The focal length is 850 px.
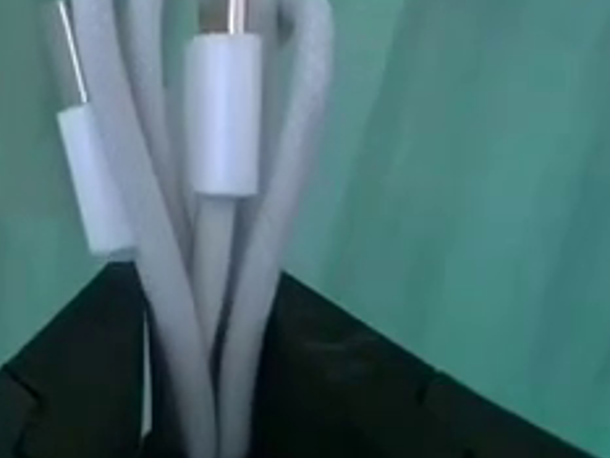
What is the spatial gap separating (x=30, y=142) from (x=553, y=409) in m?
0.16

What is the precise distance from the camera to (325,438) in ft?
0.25

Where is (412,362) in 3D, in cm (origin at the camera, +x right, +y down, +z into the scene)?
(0.9, 1.2, 8.2)

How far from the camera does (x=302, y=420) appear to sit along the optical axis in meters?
0.08

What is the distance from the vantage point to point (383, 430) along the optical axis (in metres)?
0.07

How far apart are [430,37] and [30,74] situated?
0.275 ft

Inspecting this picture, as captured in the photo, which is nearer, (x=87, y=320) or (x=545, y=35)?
(x=87, y=320)

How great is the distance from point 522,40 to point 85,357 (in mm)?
144

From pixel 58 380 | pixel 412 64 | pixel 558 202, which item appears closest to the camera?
pixel 58 380

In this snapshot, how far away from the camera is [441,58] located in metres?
0.19

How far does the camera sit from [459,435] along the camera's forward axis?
0.07 m

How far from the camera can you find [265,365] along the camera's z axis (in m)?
0.09

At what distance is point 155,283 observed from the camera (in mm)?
82

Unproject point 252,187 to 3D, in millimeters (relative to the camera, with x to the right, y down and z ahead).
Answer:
(-5, -4, 86)

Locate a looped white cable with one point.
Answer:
(189, 171)

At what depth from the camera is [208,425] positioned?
0.09m

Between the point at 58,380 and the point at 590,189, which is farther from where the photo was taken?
the point at 590,189
